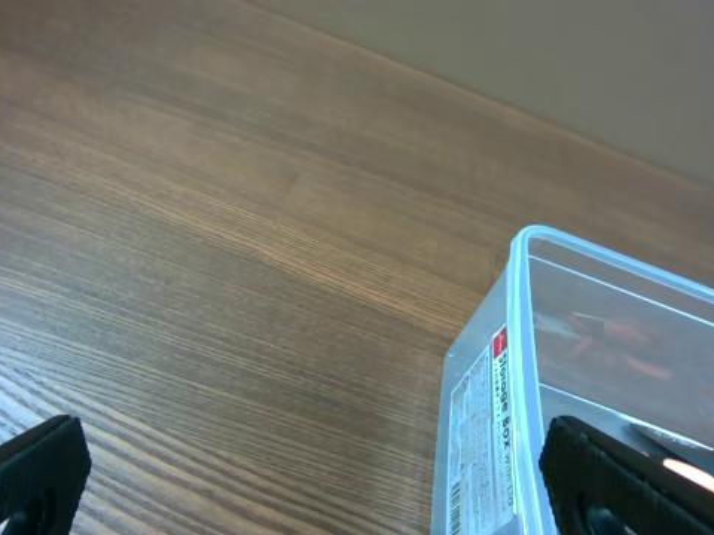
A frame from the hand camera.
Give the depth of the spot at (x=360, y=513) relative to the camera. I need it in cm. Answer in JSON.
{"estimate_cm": 21.6}
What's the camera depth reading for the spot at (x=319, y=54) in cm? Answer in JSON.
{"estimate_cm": 52.4}
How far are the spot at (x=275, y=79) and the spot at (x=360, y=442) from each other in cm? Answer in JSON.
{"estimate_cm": 35.3}
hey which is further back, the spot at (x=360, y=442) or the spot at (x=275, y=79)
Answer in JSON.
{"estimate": "spot at (x=275, y=79)"}
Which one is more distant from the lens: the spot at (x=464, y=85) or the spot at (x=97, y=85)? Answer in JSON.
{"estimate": "spot at (x=464, y=85)"}
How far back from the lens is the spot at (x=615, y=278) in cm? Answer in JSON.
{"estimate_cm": 24.2}
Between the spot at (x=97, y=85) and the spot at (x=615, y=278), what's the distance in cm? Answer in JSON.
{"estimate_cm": 38.0}
